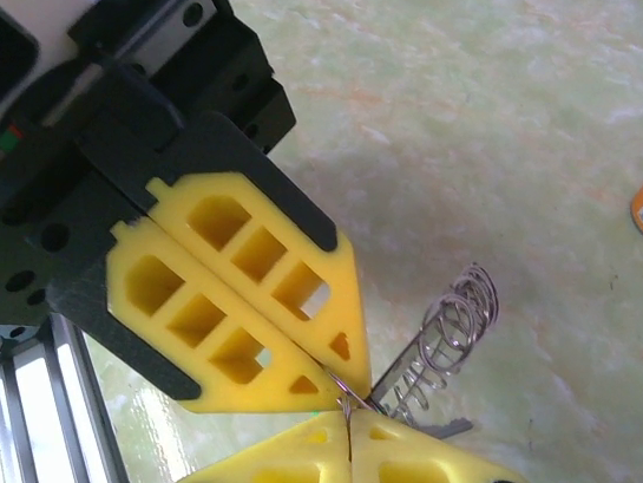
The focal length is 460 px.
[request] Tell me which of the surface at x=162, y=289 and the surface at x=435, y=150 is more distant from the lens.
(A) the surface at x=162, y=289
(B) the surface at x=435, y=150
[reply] B
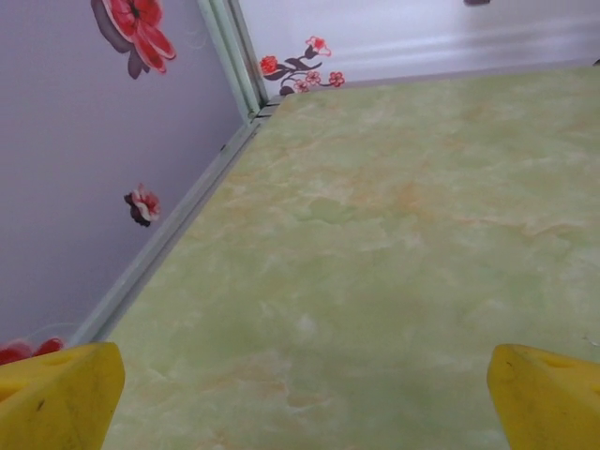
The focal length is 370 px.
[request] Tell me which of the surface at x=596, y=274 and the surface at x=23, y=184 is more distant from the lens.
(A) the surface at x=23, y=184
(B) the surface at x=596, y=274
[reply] A
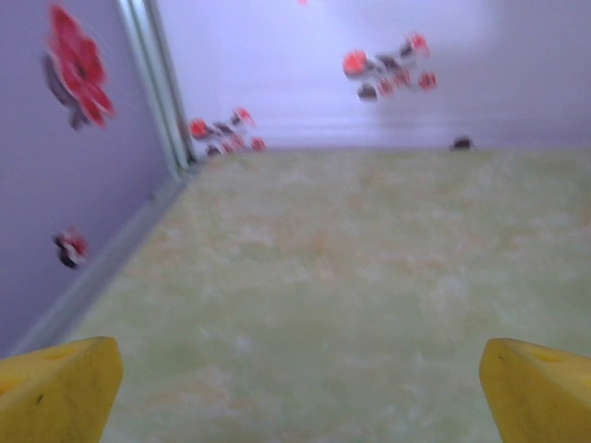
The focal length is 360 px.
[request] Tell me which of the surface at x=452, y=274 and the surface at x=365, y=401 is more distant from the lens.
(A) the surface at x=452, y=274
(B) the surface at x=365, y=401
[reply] A
